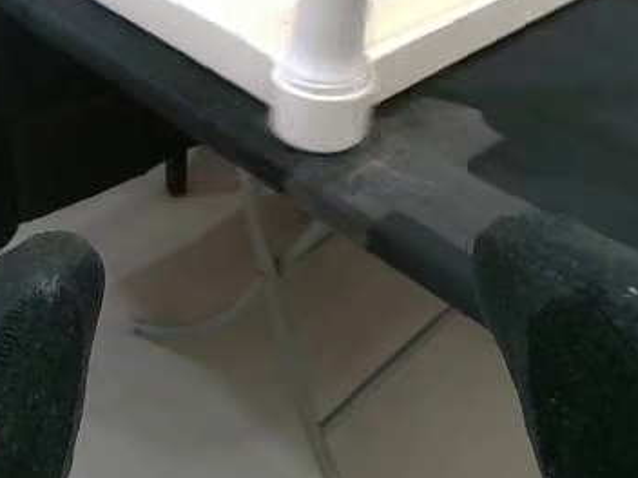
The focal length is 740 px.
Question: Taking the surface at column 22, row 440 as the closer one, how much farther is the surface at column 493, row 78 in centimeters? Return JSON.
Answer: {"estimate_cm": 40.0}

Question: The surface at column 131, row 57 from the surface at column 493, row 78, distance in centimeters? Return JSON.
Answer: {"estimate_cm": 22.9}

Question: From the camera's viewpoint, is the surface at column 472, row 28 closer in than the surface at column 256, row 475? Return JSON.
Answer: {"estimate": true}

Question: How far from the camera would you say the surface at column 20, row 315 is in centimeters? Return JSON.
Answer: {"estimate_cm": 7.6}

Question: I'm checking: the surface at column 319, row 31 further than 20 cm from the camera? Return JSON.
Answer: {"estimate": true}

